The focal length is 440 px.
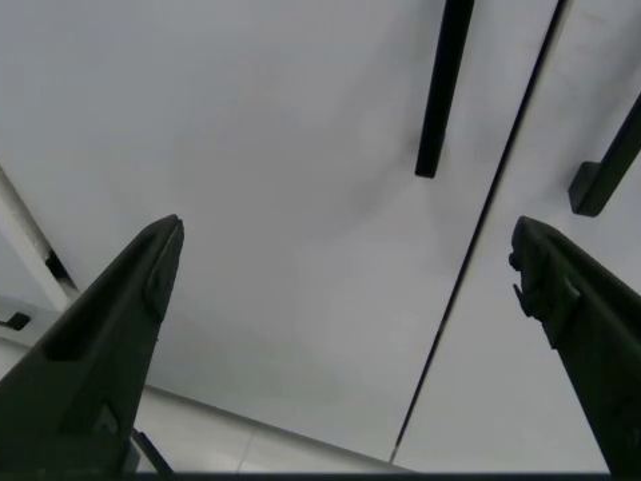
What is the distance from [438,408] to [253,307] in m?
0.210

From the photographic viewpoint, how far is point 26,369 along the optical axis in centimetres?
7.1

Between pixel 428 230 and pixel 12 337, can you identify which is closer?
pixel 428 230

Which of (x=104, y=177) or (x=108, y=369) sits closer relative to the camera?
(x=108, y=369)

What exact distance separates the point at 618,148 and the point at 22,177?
438mm

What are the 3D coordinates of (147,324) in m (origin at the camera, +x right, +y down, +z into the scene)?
(-0.038, 0.018, 0.096)

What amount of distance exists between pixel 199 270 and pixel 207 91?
18.4 centimetres

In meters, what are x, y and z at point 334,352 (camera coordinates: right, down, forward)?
(0.013, 0.109, 0.428)

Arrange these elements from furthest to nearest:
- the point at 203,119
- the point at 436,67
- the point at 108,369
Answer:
the point at 203,119, the point at 436,67, the point at 108,369

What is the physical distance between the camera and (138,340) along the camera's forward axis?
3.59 inches

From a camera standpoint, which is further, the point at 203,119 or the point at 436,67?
the point at 203,119

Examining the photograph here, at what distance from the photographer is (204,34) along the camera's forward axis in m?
0.244

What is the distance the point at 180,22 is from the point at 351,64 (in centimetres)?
9.9

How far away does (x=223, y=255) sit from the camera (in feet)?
1.236

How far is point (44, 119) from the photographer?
0.326 meters

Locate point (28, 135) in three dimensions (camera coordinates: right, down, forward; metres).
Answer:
(-0.230, -0.083, 0.343)

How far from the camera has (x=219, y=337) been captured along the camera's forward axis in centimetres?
47.8

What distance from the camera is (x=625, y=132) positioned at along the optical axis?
0.191m

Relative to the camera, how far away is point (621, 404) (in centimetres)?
8.0

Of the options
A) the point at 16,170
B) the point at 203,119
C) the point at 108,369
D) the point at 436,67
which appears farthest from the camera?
the point at 16,170

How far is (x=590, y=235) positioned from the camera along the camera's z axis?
258 millimetres

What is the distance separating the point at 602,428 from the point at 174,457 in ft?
2.337

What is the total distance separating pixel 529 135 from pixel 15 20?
0.315m
